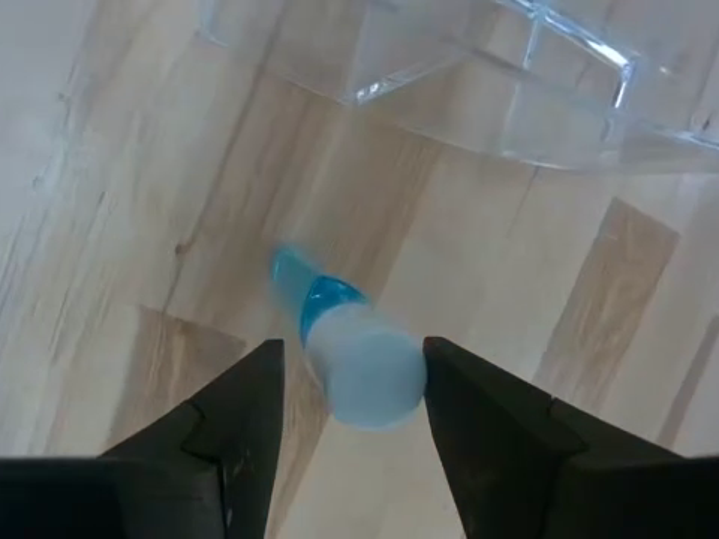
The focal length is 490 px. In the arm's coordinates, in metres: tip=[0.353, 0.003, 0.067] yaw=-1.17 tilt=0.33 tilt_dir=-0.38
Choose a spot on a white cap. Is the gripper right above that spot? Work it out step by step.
White cap: pixel (364, 376)
Going straight down, the gripper lands at: (359, 358)
Offset right in the picture: about -0.002 m
Offset up in the picture: about 0.000 m
Picture right, in the arm's axes = (cos(yaw), sin(yaw)) = (cos(-1.17), sin(-1.17)) = (0.390, -0.921)
Picture up, in the arm's axes = (-sin(yaw), cos(yaw)) = (0.921, 0.390)
Move = offset right * picture right + offset up * picture up = -0.002 * (0.390, -0.921) + 0.000 * (0.921, 0.390) = (-0.001, 0.002) m
New position = tip + move = (0.353, 0.003) + (-0.001, 0.002) = (0.352, 0.005) m
Length of the move = sqrt((-0.001)^2 + 0.002^2) = 0.002 m
Lined up (within 0.02 m)? 0.002 < 0.02, so yes
